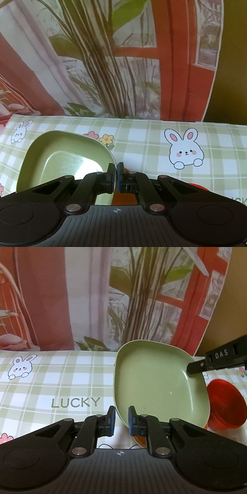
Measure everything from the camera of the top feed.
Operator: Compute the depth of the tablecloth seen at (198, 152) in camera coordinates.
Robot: approx. 9.6 inches
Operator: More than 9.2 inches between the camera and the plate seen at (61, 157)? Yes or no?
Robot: no
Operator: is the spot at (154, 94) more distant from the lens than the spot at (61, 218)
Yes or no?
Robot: yes
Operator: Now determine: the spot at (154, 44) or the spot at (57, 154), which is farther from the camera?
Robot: the spot at (154, 44)
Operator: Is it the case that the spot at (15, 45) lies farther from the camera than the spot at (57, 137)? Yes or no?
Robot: yes
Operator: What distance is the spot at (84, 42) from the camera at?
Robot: approx. 8.3 inches
